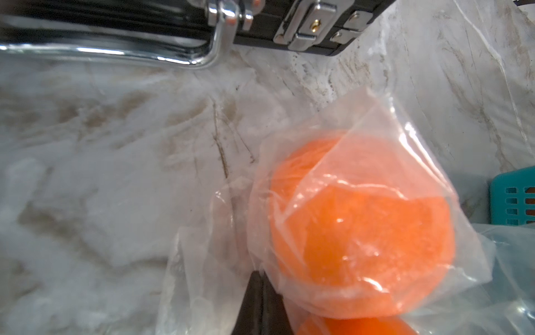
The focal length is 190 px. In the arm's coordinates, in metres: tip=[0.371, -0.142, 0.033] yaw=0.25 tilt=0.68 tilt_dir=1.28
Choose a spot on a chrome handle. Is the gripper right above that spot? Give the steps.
Chrome handle: at (62, 44)
Where the gripper would land: (251, 266)
Error right in the image ~ -0.091 m
Error up in the image ~ 0.102 m
Image right, in the arm's axes = (cos(yaw), sin(yaw)) = (cos(0.25), sin(0.25)) = (0.969, 0.247)
Image up, in the arm's axes = (-sin(yaw), cos(yaw)) = (-0.247, 0.969)
Move = error right * image right + error up * image up = -0.091 * (0.969, 0.247) + 0.102 * (-0.247, 0.969) = (-0.113, 0.076) m
Goal = tip + move = (0.371, -0.142) + (-0.113, 0.076) = (0.258, -0.066) m
Length of the move = sqrt((-0.113)**2 + 0.076**2) = 0.136 m
Lined up (within 0.02 m)? 0.136 >= 0.02, so no
